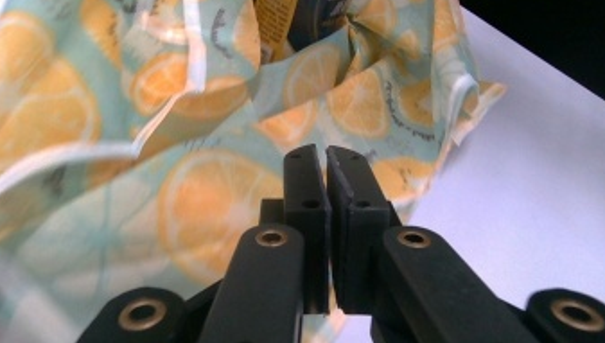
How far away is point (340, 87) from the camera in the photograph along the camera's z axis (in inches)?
8.43

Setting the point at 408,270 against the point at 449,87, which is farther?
the point at 449,87

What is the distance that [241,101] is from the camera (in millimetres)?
174

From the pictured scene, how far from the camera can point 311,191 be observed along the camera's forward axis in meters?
0.09

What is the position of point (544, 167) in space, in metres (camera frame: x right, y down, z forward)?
(0.187, -0.003, 0.303)

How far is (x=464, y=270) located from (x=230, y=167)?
0.10m

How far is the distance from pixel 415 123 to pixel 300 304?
18.5 cm

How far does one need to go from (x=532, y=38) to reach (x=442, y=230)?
30.3 cm

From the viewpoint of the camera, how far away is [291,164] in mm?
110

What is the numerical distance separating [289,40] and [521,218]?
19.5 centimetres

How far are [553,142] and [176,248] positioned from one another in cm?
32.1

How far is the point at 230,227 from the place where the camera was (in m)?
0.14

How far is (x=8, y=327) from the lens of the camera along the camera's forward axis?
0.15 meters

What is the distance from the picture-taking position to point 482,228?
0.823 ft

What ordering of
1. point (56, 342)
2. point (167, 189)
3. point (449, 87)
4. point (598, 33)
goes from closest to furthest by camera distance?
1. point (167, 189)
2. point (56, 342)
3. point (449, 87)
4. point (598, 33)

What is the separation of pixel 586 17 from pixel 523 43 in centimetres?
5.7

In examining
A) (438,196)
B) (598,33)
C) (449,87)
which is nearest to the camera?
(449,87)

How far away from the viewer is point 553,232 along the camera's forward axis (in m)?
0.27

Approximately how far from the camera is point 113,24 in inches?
5.93

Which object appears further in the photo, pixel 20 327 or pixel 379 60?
pixel 379 60

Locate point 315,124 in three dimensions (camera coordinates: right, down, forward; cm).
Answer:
(0.6, -2.3, 19.2)

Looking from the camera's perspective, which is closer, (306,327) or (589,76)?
(306,327)

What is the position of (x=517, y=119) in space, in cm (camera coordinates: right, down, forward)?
(17.7, -4.3, 32.5)
